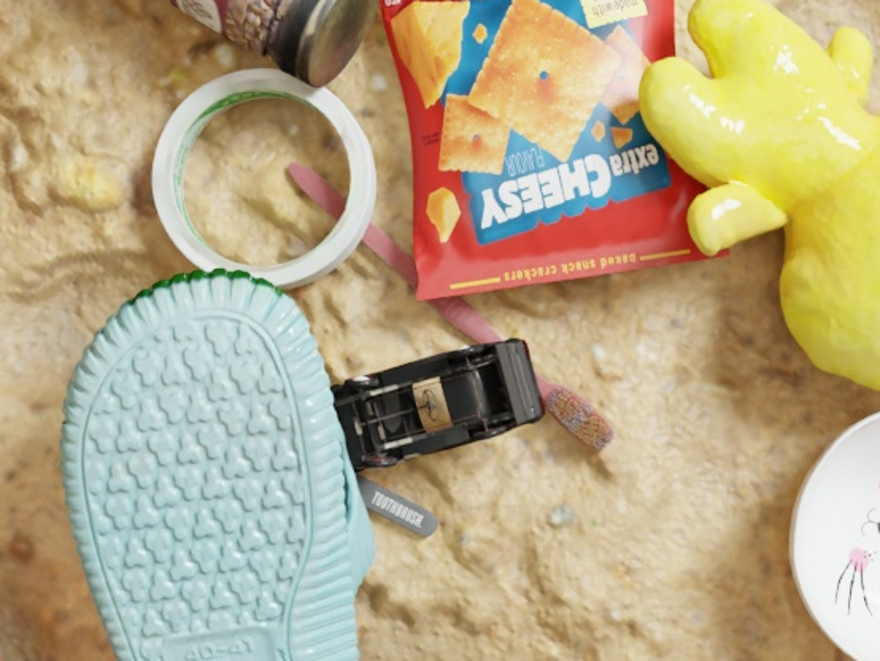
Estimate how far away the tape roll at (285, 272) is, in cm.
62.1
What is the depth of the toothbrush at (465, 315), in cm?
62.8
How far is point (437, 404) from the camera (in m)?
0.59
